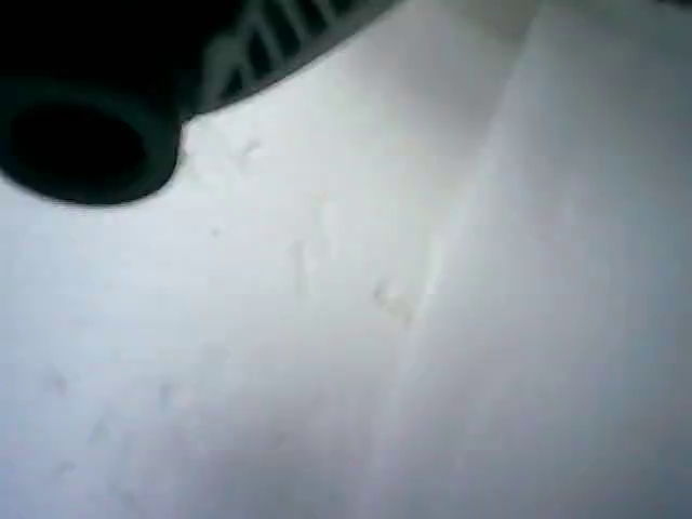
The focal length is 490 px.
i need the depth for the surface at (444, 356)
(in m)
0.240 metres.
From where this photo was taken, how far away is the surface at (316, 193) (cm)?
22.2 centimetres.
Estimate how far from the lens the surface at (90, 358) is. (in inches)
8.5 inches.
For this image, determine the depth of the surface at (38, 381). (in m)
0.213 metres.
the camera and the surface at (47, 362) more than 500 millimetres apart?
No.
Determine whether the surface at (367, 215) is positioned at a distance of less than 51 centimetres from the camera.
Yes.
